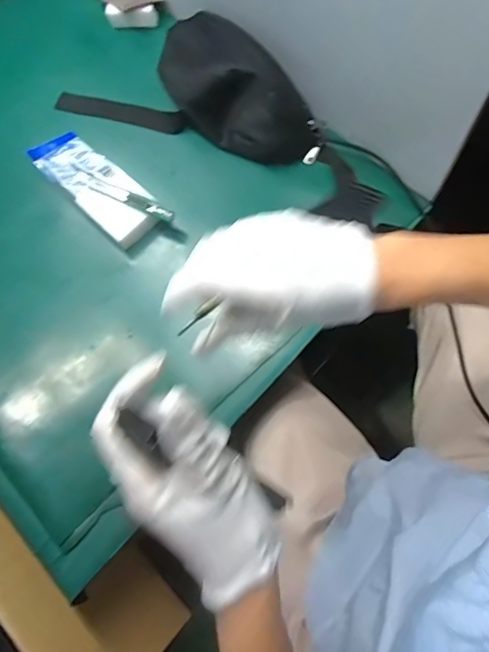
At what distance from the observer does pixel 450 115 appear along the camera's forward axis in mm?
482

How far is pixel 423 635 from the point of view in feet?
0.816

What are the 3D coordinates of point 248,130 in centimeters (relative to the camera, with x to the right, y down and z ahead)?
(0.6, -26.5, 60.4)

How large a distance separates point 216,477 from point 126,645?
506 millimetres

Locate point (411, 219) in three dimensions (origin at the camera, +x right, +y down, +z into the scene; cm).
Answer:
(21.7, -13.9, 57.3)

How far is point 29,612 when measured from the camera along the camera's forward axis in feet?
1.927

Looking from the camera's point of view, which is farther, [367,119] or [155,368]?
[367,119]

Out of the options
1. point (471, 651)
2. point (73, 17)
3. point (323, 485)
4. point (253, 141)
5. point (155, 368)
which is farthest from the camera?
point (73, 17)

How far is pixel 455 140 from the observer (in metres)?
0.495

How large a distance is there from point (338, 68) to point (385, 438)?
0.946 metres

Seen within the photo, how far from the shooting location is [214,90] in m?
0.584

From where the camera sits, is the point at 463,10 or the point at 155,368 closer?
the point at 155,368

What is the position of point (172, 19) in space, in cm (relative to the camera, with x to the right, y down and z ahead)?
(-11.9, -50.9, 72.8)

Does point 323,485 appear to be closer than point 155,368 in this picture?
No

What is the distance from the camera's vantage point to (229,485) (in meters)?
0.261

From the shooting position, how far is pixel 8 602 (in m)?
0.586

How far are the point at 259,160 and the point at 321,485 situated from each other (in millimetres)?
420

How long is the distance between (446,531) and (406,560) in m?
0.041

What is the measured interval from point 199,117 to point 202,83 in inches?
1.73

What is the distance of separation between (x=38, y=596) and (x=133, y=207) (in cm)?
47.4

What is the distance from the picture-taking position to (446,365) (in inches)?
23.34

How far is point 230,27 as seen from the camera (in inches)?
23.44

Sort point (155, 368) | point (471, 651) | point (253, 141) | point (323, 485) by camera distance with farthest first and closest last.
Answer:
point (253, 141) → point (323, 485) → point (155, 368) → point (471, 651)
